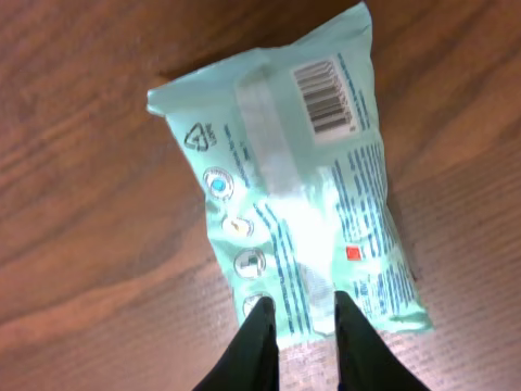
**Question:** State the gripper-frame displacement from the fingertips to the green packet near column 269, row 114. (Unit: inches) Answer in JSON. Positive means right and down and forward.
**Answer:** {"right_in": -0.3, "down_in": -1.8, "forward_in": 1.9}

